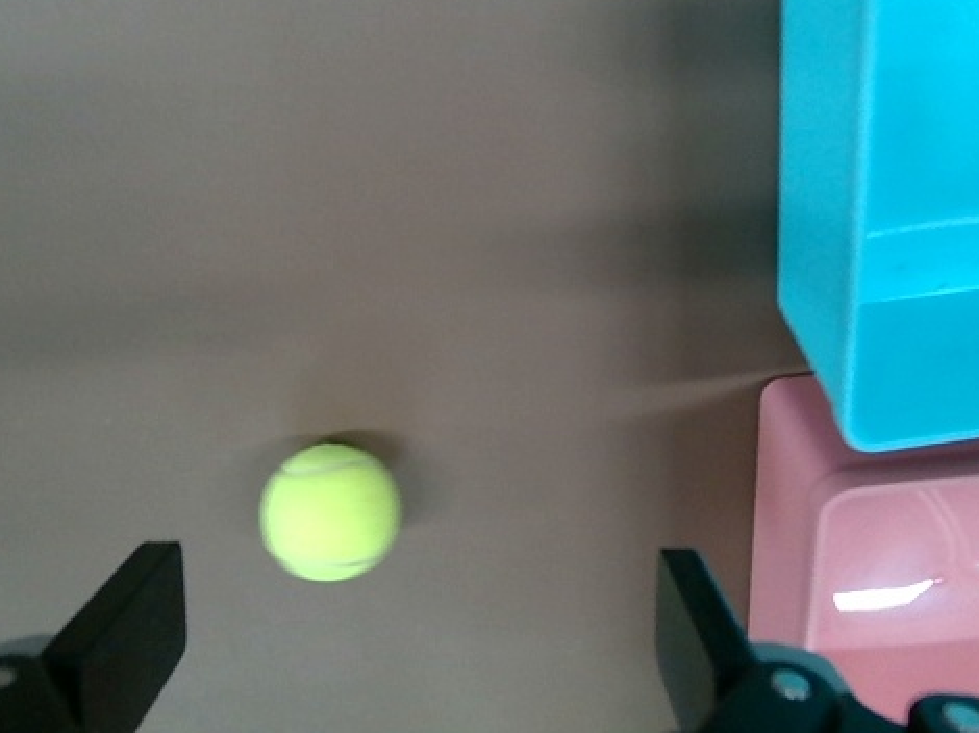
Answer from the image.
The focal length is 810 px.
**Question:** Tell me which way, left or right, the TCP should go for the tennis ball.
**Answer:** left

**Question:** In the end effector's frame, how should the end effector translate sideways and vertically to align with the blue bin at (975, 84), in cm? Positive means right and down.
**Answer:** (23.8, -12.1)

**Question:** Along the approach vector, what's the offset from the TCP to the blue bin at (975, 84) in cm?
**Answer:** 21.2

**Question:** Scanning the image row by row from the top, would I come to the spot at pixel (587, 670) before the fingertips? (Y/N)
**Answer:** N

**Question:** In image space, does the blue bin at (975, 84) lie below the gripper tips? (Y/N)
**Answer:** N

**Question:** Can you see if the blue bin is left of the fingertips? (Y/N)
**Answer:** N

